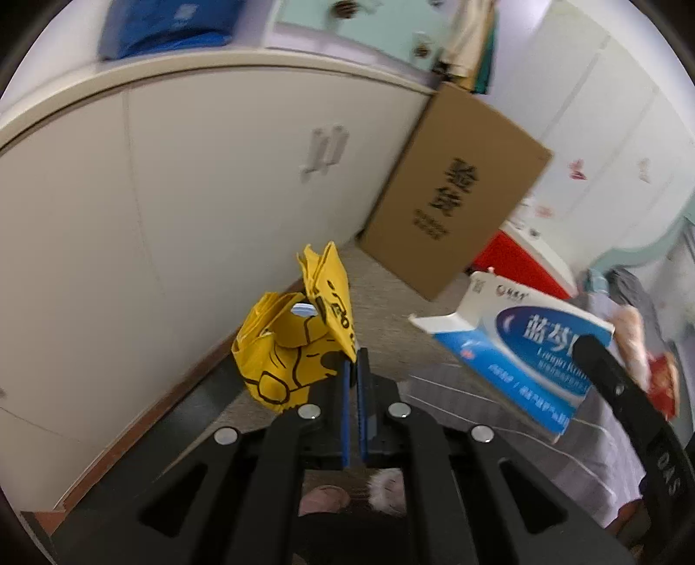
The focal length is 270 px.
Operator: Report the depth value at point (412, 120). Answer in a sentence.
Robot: Point (412, 120) sits about 740 mm away.
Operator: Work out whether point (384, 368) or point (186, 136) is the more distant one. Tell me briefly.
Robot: Farther: point (384, 368)
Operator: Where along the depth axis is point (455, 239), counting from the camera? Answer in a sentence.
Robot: The camera is 940 mm from point (455, 239).
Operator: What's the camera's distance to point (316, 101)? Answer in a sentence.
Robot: I'd estimate 362 mm.
